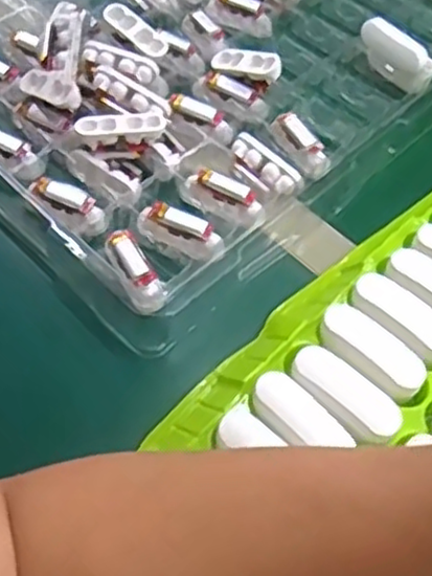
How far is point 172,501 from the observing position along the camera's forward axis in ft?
0.880

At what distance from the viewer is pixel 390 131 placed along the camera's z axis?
0.556 metres

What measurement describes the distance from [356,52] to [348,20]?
0.175ft

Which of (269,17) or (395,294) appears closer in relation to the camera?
(395,294)

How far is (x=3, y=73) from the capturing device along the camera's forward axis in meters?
0.550

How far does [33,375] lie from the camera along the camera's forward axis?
0.485 metres

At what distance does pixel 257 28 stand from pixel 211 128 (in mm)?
141

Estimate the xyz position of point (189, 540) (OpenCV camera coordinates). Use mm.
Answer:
(-9, 86, 262)

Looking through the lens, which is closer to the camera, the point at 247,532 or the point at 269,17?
the point at 247,532

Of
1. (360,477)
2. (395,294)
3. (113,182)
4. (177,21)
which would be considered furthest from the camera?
(177,21)

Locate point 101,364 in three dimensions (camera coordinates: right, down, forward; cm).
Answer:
(-7.6, 5.0, 48.9)

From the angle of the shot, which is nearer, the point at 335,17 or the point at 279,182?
the point at 279,182

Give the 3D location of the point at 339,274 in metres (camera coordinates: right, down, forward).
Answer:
(0.080, -0.009, 0.490)

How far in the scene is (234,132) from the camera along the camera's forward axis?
542 millimetres

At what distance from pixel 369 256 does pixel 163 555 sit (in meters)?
0.275

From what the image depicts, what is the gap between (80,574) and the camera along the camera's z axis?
10.40 inches

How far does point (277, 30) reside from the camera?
63.3 cm

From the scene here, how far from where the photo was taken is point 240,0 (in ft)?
2.022

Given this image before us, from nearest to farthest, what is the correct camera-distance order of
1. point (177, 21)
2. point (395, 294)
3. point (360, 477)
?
point (360, 477) < point (395, 294) < point (177, 21)

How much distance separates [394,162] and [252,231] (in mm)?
168

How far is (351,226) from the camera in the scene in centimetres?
57.5

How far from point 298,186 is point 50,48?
210 mm

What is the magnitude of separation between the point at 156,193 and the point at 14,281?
11.5cm
